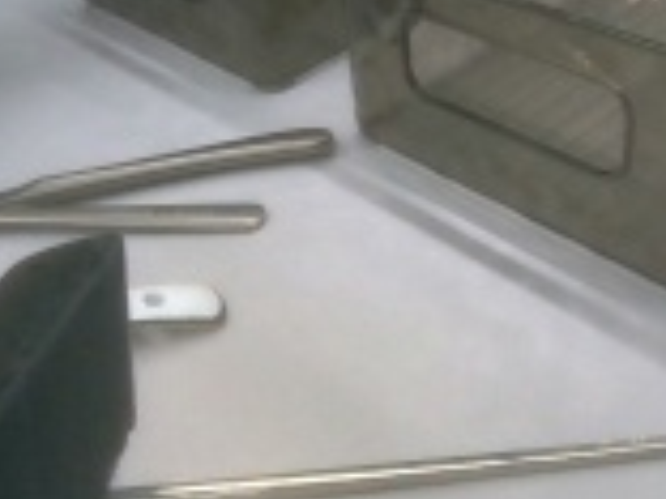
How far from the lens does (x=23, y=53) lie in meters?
0.425

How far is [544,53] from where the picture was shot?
0.252 meters

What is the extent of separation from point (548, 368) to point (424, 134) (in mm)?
99

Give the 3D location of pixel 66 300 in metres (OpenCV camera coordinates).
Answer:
(-0.023, 0.004, 0.081)

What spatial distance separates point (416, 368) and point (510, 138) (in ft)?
0.258

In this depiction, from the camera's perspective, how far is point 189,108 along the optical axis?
0.375 m

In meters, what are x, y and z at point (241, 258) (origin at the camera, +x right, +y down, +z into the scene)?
(-0.029, 0.003, 0.300)

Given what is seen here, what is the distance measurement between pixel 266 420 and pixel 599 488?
0.086 metres

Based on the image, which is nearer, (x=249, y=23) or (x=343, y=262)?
(x=343, y=262)

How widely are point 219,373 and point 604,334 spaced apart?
0.108 m

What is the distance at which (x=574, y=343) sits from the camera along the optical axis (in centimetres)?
25.7

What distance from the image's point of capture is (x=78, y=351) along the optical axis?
8.1cm

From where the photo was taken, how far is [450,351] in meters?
0.259

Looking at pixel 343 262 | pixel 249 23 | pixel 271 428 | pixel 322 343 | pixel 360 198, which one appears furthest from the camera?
pixel 249 23

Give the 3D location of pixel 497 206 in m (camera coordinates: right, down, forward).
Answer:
(0.054, -0.014, 0.306)

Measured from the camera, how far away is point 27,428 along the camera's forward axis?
7.0cm

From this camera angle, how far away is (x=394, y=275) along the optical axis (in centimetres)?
28.6

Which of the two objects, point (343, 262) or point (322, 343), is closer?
point (322, 343)

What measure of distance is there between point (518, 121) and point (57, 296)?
235mm

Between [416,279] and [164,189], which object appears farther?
[164,189]

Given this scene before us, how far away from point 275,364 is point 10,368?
193 millimetres

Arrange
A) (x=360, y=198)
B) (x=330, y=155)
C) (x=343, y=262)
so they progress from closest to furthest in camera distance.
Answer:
(x=343, y=262), (x=360, y=198), (x=330, y=155)

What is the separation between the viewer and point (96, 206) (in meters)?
0.328
